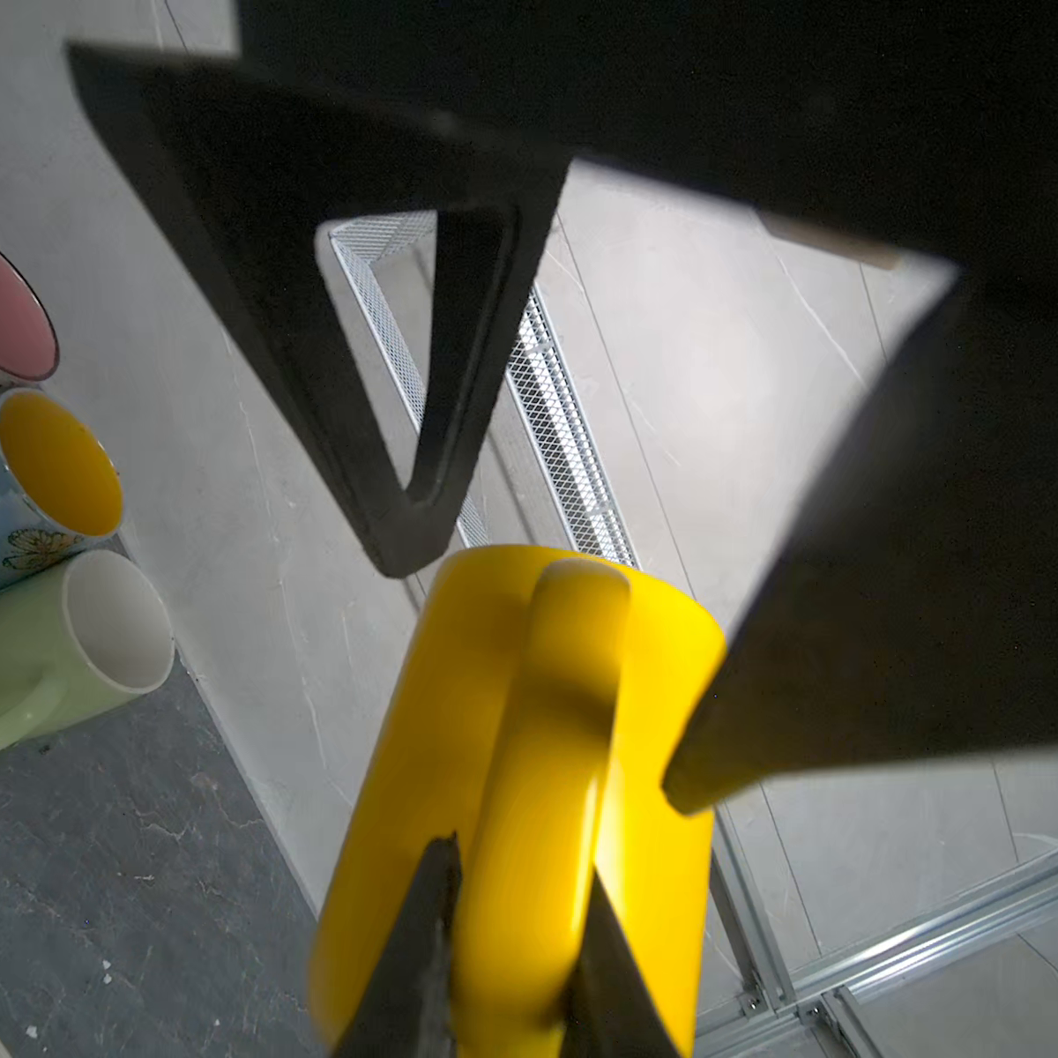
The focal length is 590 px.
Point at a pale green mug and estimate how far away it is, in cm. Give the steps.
Position in the image: (64, 648)
Edge pixels: (7, 590), (68, 725)
Size in the image = sqrt((68 - 7)^2 + (725 - 590)^2) = 148 px
Physical size ≈ 7.4 cm
Distance = focal length * physical size / size in the image = 590 * 7.4 / 148 = 29.5 cm
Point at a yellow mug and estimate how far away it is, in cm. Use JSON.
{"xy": [563, 655], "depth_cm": 8.5}
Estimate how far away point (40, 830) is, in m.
0.356
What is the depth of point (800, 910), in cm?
68.5
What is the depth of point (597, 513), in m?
0.569
